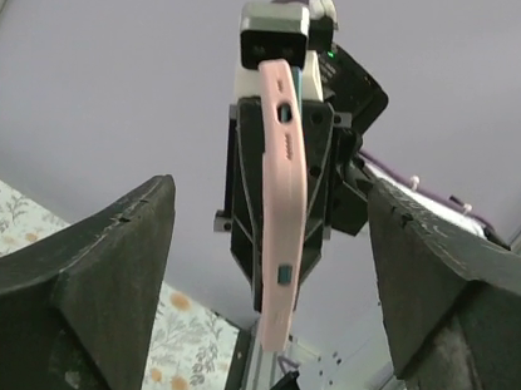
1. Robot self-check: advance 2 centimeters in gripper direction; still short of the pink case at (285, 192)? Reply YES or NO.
NO.
